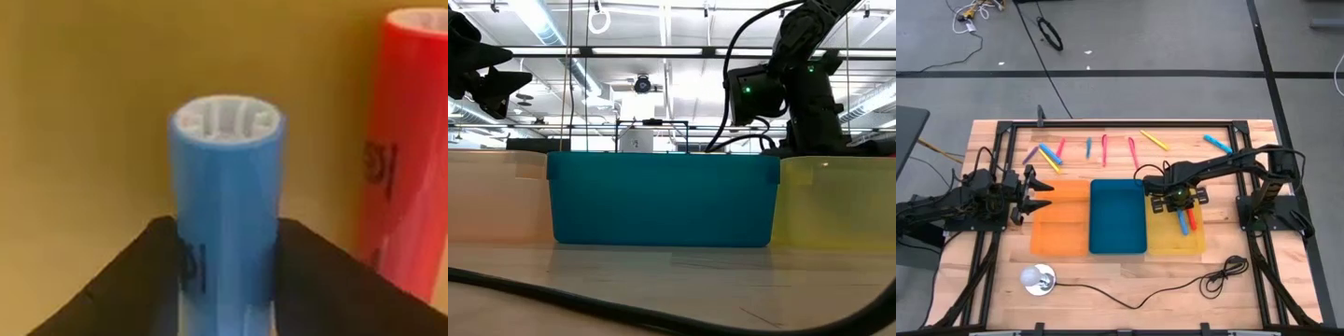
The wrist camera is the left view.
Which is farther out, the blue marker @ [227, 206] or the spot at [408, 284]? The spot at [408, 284] is the farther one.
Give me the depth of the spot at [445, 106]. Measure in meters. Maybe 0.10 m.
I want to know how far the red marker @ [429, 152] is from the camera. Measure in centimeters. Maybe 10 cm.
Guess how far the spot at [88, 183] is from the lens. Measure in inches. 4 in from the camera.
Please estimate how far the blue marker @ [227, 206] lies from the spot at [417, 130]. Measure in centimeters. Approximately 4 cm.
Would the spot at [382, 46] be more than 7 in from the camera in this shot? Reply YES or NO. NO
